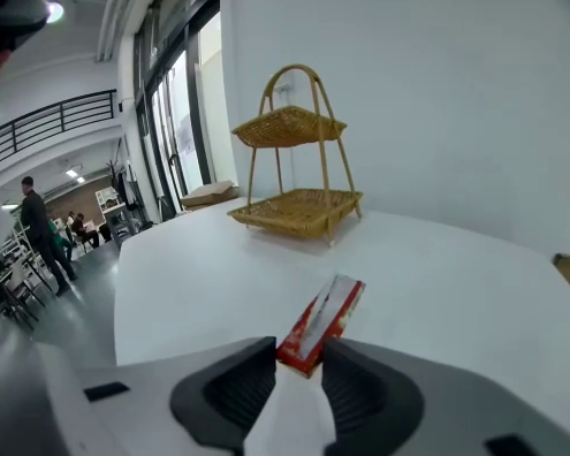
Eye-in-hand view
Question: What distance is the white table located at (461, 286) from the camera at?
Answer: Roughly 160 mm.

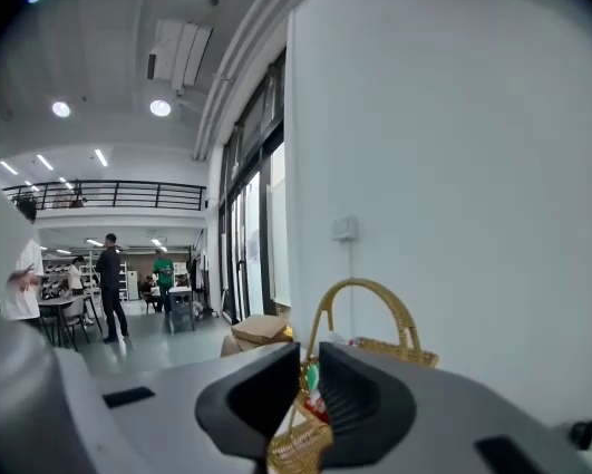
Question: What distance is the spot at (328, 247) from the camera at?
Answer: Roughly 679 mm.

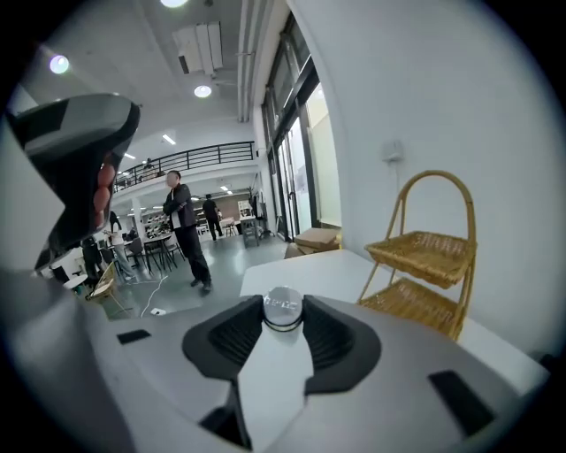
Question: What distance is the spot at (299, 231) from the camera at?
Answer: Roughly 2673 mm.

